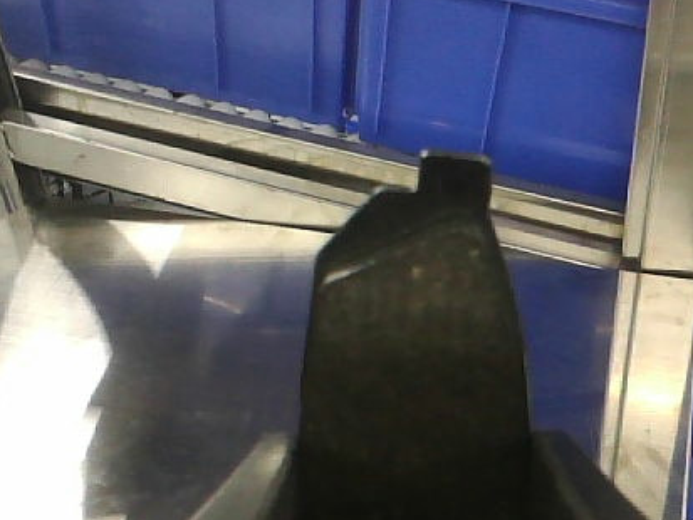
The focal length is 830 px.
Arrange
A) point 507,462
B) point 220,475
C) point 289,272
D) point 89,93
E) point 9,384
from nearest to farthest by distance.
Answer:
1. point 507,462
2. point 220,475
3. point 9,384
4. point 289,272
5. point 89,93

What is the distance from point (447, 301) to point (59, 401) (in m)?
0.47

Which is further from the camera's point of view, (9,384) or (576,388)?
(9,384)

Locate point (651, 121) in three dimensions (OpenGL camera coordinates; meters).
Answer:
(0.216, 0.099, -0.577)

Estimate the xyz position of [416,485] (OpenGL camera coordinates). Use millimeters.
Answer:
(10, -31, -113)

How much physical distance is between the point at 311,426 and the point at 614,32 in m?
0.60

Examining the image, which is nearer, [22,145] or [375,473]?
[375,473]

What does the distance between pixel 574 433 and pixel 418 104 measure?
363 millimetres

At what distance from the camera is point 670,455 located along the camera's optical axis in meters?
0.45

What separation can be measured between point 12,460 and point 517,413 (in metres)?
0.45

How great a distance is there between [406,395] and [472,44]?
0.62 metres

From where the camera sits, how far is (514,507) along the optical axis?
0.370 feet

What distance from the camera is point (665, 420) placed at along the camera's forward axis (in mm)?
477

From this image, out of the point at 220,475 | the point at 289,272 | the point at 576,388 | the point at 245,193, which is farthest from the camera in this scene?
the point at 245,193

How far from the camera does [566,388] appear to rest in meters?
0.51

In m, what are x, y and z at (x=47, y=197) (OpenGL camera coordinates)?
(-0.288, 0.060, -0.836)

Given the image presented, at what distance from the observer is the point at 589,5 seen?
62.9 cm

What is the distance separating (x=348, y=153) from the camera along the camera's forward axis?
28.77 inches

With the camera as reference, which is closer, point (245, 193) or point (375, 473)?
point (375, 473)

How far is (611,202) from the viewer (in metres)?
0.68

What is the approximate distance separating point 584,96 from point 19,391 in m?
0.48

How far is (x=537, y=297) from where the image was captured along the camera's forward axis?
23.96 inches

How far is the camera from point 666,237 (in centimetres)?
61.1
